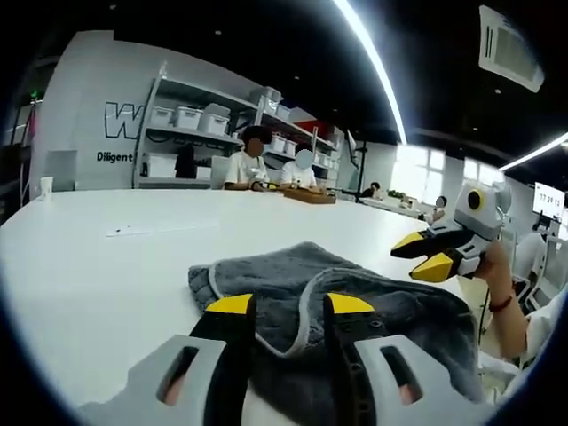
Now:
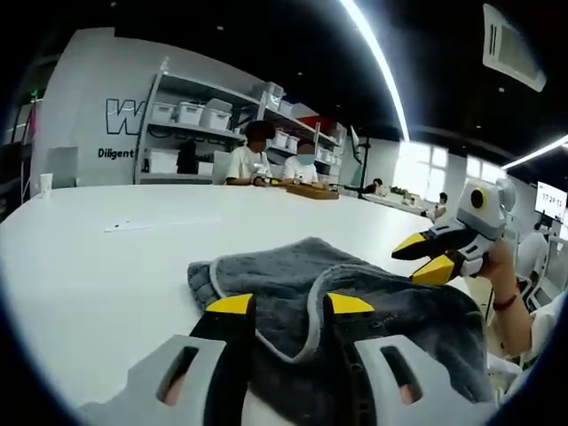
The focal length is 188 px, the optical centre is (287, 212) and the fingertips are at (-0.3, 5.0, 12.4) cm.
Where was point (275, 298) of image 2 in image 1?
[270, 299]
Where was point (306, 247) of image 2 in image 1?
[301, 251]
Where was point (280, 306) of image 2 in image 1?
[274, 307]
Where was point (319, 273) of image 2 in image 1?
[312, 276]
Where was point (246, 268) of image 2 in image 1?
[242, 271]
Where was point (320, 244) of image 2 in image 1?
[314, 248]
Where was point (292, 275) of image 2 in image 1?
[286, 278]
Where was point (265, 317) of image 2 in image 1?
[259, 316]
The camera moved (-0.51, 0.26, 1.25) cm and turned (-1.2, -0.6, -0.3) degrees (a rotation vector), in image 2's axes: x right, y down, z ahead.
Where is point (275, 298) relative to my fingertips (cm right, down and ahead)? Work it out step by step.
Same point in image 1: (270, 299)
Lens distortion: small
Corrected for the turn = (270, 299) rotated by (1.2, 0.6, 0.3) degrees = (272, 294)
Parallax in y = 294 - 298 = -4 px, too small to triangulate
Depth: about 17.4 cm
Right of the camera: about -1.2 cm
Down from the camera: about 8.6 cm
From the fingertips = (right, down, depth) - fingertips = (-1.2, 8.6, 17.4) - (-0.3, 5.0, 12.4) = (-0.9, 3.6, 5.0) cm
Would the fingertips close on that exact spot? no
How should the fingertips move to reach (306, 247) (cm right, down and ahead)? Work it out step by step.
Same point in image 1: (301, 251)
Lens distortion: small
Corrected for the turn = (301, 251) rotated by (1.2, 0.6, 0.3) degrees = (303, 247)
Parallax in x = 303 - 306 = -3 px, too small to triangulate
Depth: about 30.4 cm
Right of the camera = (x - centre x) * depth / focal length = (306 - 287) * 30.4 / 188 = 3.1 cm
Down from the camera = (y - centre y) * depth / focal length = (247 - 212) * 30.4 / 188 = 5.7 cm
From the fingertips = (right, down, depth) - fingertips = (3.1, 5.7, 30.4) - (-0.3, 5.0, 12.4) = (3.4, 0.7, 18.0) cm
Would the fingertips close on that exact spot? no
